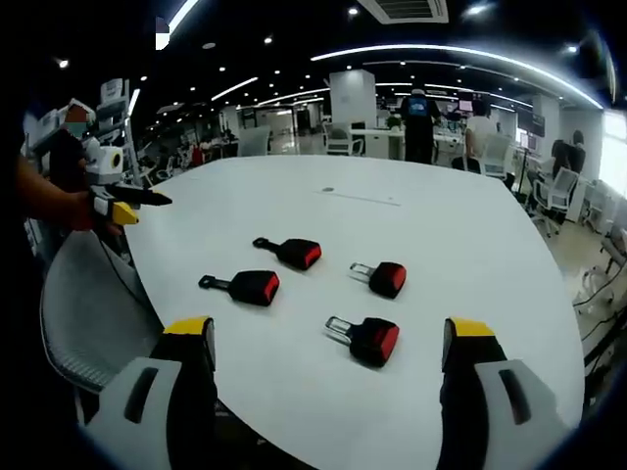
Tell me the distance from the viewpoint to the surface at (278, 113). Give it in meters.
5.530

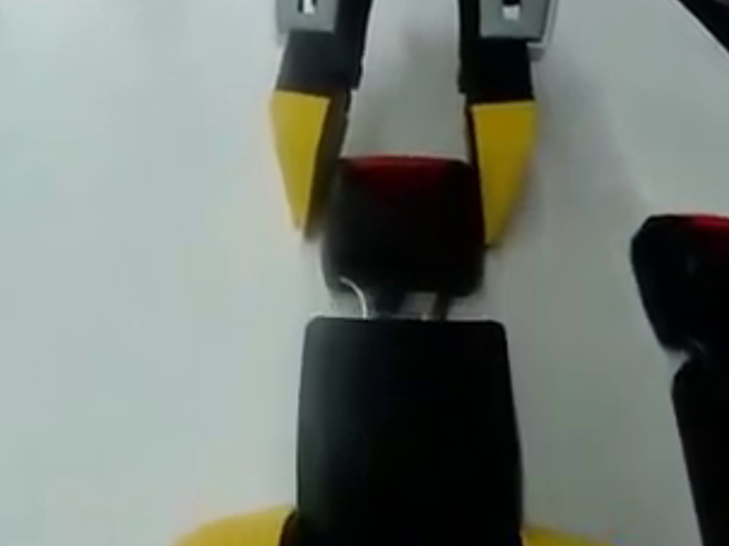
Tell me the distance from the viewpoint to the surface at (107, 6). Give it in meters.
0.347

